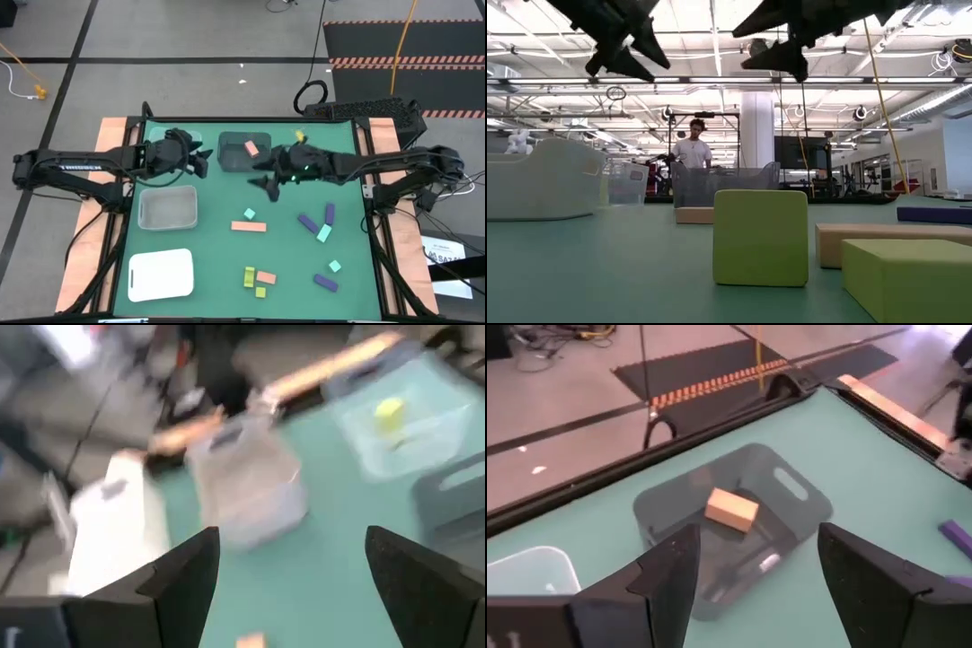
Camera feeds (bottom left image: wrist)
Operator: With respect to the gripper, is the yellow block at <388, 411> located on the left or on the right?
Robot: right
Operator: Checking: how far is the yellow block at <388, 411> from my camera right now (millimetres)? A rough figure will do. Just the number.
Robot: 377
